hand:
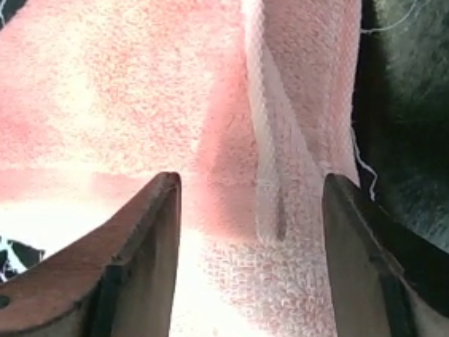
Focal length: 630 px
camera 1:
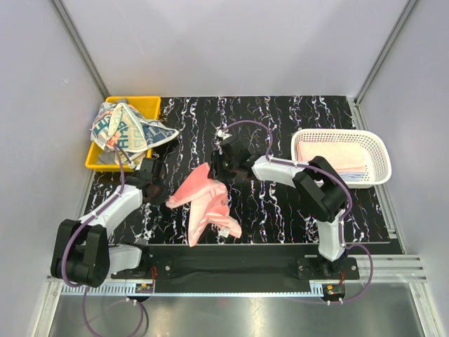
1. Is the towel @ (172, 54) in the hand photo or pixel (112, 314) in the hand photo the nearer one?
Pixel (112, 314) in the hand photo is closer.
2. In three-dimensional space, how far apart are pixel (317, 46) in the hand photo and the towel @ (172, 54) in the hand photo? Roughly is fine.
Roughly 0.05 m.
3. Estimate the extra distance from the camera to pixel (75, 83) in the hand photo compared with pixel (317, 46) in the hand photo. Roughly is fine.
Depth difference is 0.05 m.
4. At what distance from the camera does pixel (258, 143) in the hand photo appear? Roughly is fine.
That's 0.15 m.
